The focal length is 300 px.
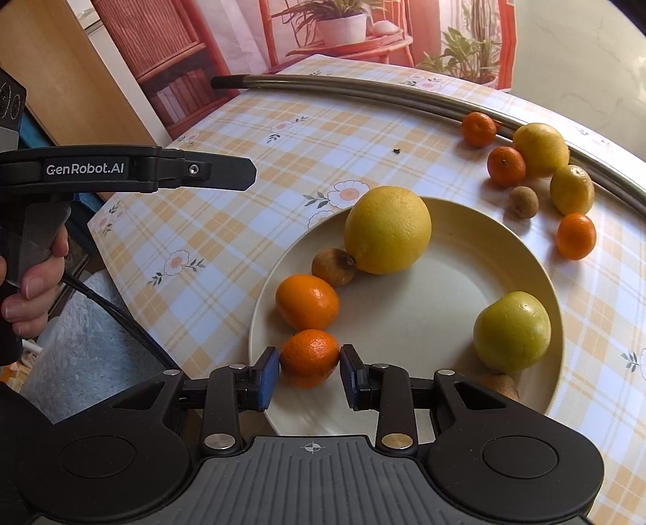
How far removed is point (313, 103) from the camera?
383 mm

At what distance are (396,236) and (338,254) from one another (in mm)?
43

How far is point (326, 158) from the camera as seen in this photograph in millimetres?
304

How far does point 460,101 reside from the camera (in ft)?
0.88

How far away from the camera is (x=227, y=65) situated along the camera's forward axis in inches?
22.37

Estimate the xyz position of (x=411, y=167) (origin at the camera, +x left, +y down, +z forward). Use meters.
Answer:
(-0.098, -0.112, 0.267)

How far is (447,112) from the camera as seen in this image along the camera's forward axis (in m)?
0.28

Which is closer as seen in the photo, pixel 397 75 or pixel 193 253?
pixel 193 253

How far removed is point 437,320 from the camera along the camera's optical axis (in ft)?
0.60

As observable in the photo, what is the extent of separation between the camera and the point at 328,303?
18.4 cm

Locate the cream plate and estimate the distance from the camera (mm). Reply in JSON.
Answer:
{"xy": [424, 307], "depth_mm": 191}

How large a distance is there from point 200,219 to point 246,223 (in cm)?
6.2

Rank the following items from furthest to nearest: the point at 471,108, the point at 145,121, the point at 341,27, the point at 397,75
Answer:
1. the point at 145,121
2. the point at 341,27
3. the point at 397,75
4. the point at 471,108

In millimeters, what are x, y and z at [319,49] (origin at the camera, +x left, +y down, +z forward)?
(-23, -601, 607)

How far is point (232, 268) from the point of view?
0.25 meters

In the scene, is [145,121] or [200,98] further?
[145,121]

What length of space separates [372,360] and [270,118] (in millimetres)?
362

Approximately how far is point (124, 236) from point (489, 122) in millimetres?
444

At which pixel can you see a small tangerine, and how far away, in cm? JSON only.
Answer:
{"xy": [310, 355], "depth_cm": 13.4}
